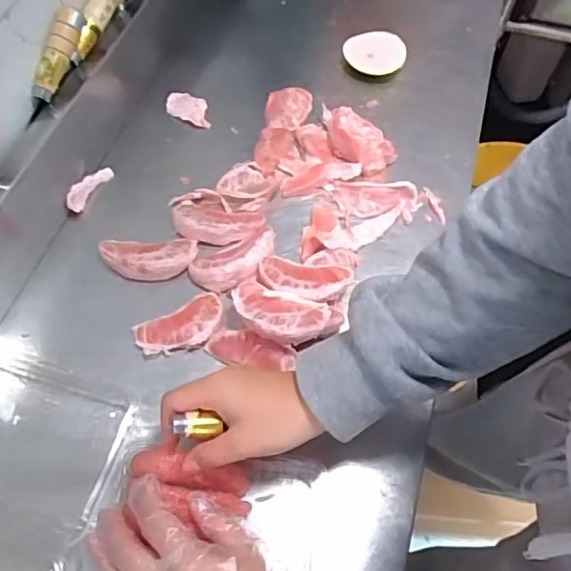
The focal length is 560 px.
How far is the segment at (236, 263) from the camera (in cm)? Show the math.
Edge pixels: (188, 275), (275, 235)
True size ≈ 9.9 cm
Size in the image = √((275 - 188)² + (275 - 235)²) = 96 px
Depth = focal length · true size / size in the image = 560 · 9.9 / 96 = 57.8 cm
